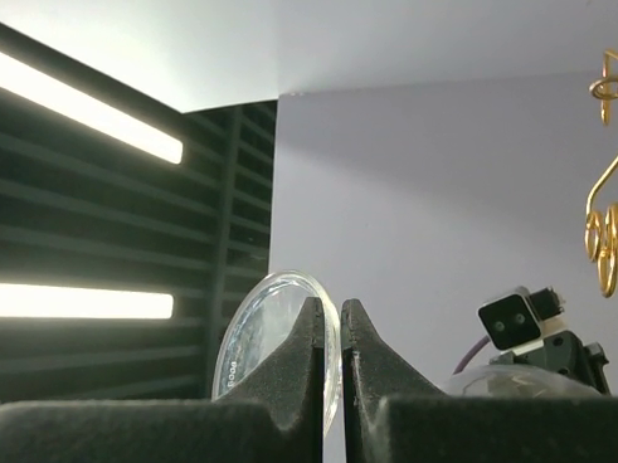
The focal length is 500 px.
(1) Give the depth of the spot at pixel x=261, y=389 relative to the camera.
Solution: 0.08 m
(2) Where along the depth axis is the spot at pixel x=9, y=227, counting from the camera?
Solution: 1.81 m
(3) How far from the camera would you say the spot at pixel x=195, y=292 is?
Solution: 2.76 m
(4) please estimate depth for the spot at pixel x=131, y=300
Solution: 2.26 m
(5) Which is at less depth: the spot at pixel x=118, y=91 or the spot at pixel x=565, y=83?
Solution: the spot at pixel x=565, y=83
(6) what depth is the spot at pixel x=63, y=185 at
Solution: 2.00 m
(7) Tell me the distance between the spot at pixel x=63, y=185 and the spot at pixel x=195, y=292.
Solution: 0.98 m
